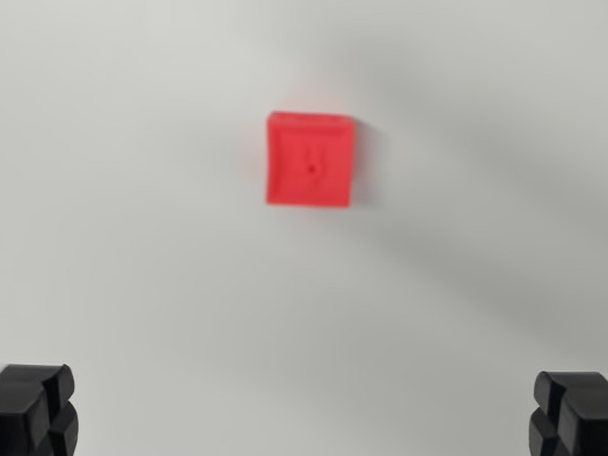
Prompt: Given the spot at (18, 24) and the spot at (196, 452), return the one farther from the camera. Reply in plain English.
Response: The spot at (196, 452), I'd say.

Prompt: What depth would a depth sensor at the camera report for the spot at (437, 301)? Reply in plain English.
Response: Close to 0.432 m.

Prompt: Tell me the distance between the camera and the spot at (318, 64). Reply in plain English.
Response: 0.385 m, roughly.

Prompt: How far away from the viewer does the spot at (510, 446) sit? Reply in plain English.
Response: It's 0.468 m away.

Prompt: I want to know how far the spot at (179, 178) is from the camera. Reply in plain English.
Response: The depth is 0.410 m.

